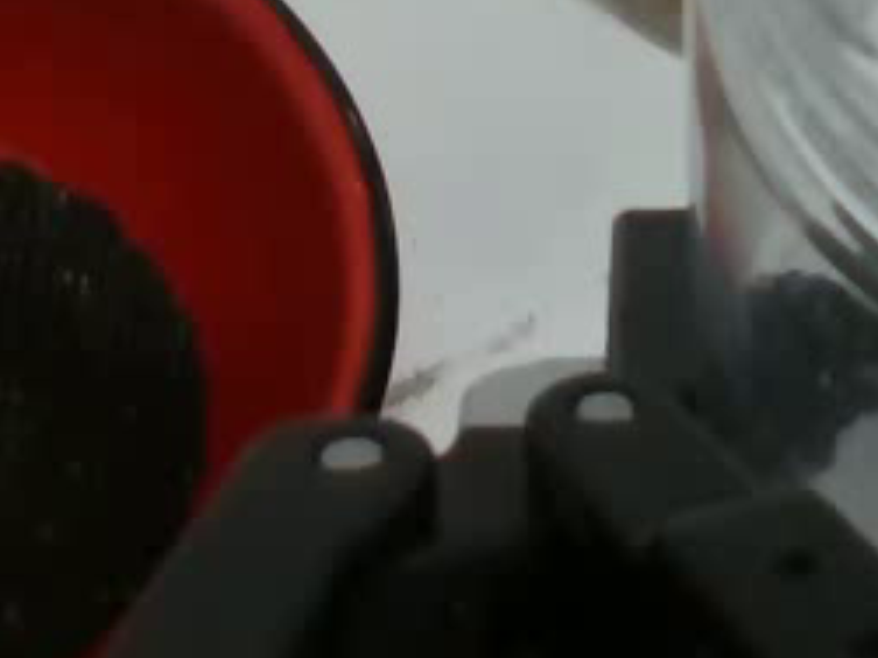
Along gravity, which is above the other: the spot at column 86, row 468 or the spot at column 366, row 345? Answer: The spot at column 366, row 345
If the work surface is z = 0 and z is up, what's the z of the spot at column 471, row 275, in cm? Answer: 0.0 cm
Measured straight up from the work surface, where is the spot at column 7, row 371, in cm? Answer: 2.4 cm
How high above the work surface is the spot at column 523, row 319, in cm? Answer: 0.0 cm
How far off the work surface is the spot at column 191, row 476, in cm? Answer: 2.0 cm
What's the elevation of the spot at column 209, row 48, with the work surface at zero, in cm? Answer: 5.0 cm
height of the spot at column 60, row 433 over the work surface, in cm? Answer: 2.5 cm
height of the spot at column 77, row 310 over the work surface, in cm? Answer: 1.8 cm
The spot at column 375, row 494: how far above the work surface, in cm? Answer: 24.7 cm
